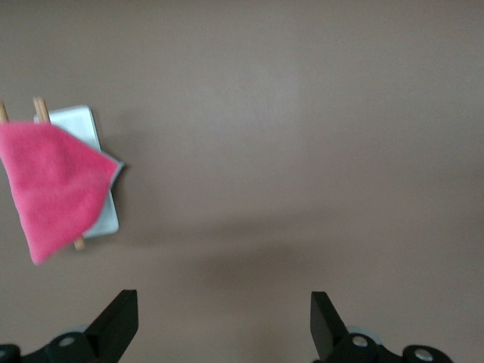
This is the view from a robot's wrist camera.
I want to point straight at the towel at (53, 190). In my camera view, up or down? Up.
Where is the towel at (53, 190) left-right relative to the gripper fingers, and how far? 29.2 centimetres to the left.
Distance from the jaw tips to the towel at (53, 190) along the approach axis? About 29.7 centimetres.
